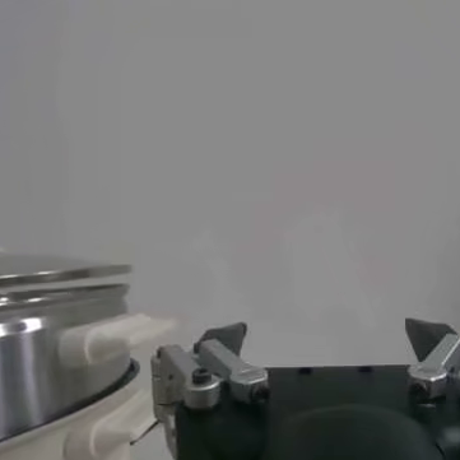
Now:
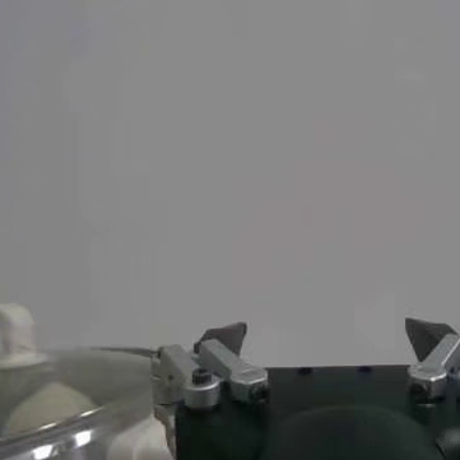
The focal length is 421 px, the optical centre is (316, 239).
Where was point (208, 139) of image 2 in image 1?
[158, 92]
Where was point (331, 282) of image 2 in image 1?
[285, 231]
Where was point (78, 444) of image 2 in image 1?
[27, 329]
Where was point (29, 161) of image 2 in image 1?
out of view
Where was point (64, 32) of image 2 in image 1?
out of view
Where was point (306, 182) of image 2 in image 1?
[258, 134]
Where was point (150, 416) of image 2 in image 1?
[102, 318]
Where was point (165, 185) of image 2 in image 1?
[114, 138]
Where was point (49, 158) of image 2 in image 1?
out of view
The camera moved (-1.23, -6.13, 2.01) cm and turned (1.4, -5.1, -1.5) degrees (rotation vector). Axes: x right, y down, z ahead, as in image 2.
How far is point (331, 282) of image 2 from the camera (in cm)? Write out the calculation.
Same point in image 1: (285, 231)
Lens distortion: small
Corrected for the turn = (285, 231) rotated by (-1.4, 5.1, 1.5) degrees = (323, 241)
Disparity in y = 241 - 282 = -41 px
Pixels from centre = 241 - 239 = 2 px
Depth = (focal length · move down - pixels from centre · move ahead) / disparity = (421 · (-6.13) - 2 · 2.01) / (-41) = (-2580.73 - 4.02) / (-41) = -2584.75 / (-41) = 63.0 cm
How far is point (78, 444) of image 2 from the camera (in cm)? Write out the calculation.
Same point in image 1: (27, 329)
Lens distortion: small
Corrected for the turn = (27, 329) rotated by (-1.4, 5.1, 1.5) degrees = (76, 328)
Disparity in y = 328 - 444 = -116 px
Pixels from centre = 328 - 239 = 89 px
Depth = (focal length · move down - pixels from centre · move ahead) / disparity = (421 · (-6.13) - 89 · 2.01) / (-116) = (-2580.73 - 178.89) / (-116) = -2759.62 / (-116) = 23.8 cm
